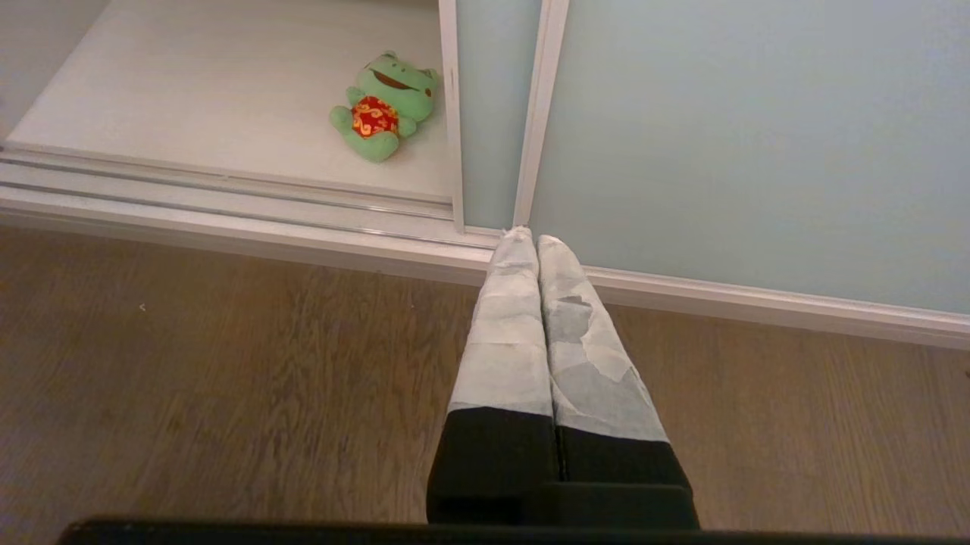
> how wide the frog is?
(a) 31.7 cm
(b) 7.9 cm
(c) 15.9 cm
(d) 4.0 cm
c
